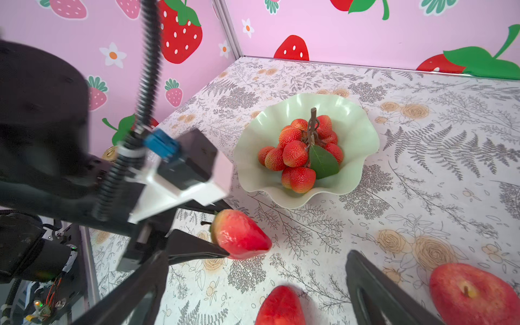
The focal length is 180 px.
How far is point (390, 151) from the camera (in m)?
0.304
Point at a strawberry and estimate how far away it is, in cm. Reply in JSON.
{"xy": [181, 27], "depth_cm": 64.2}
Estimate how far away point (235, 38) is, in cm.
76.3
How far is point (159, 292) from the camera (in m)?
0.088
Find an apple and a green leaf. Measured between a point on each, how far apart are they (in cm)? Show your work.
Apple: pixel (464, 304), depth ~ 15.8 cm
Green leaf: pixel (324, 163), depth ~ 25.2 cm
Offset across the image ~ 14.2 cm
Depth offset = 25.2 - 15.8 = 9.4 cm
Straight-line distance = sqrt(offset across the image**2 + depth offset**2) = sqrt(14.2**2 + 9.4**2) = 17.0 cm
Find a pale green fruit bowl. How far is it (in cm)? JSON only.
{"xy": [358, 139], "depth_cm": 28.1}
